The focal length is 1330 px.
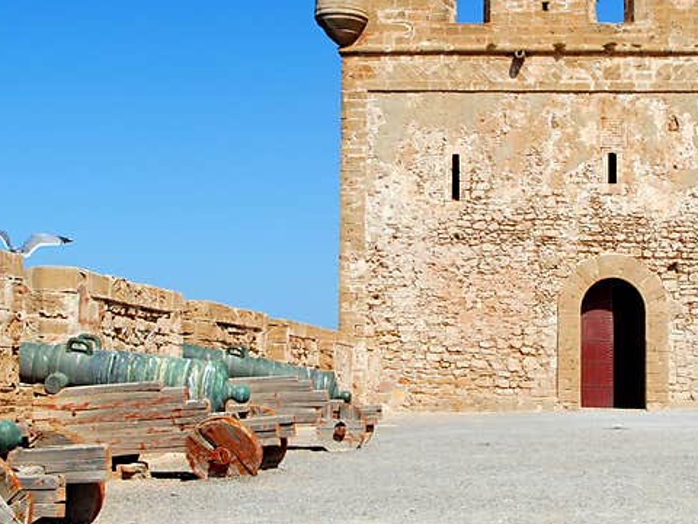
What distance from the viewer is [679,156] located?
1871cm

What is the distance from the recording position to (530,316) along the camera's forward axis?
1866 centimetres

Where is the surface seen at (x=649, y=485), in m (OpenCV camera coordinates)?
(1.71, 1.27, 7.52)

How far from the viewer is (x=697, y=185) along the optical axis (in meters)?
18.6

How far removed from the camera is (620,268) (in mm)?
18615

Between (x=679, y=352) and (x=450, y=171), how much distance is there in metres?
4.14

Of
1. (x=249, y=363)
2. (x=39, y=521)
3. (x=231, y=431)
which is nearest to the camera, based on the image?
(x=39, y=521)

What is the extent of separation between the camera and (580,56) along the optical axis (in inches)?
743

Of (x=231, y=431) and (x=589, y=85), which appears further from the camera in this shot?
(x=589, y=85)

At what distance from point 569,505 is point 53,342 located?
3.73 meters

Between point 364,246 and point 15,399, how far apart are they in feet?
37.4

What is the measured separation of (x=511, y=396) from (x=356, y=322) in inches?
94.7

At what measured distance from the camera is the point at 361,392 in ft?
60.7

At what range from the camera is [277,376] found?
10.2 meters

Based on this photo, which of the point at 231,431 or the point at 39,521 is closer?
the point at 39,521

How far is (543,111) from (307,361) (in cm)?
574

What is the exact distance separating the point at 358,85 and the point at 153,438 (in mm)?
12353

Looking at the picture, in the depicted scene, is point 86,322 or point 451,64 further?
point 451,64

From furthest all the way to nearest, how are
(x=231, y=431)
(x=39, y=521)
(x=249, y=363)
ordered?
1. (x=249, y=363)
2. (x=231, y=431)
3. (x=39, y=521)

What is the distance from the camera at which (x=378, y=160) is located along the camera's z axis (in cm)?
1907

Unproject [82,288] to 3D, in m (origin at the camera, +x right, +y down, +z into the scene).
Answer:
(-1.75, 0.18, 8.90)

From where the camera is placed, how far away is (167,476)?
801 centimetres

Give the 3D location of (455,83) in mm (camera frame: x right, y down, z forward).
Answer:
(1527, -2545, 19019)
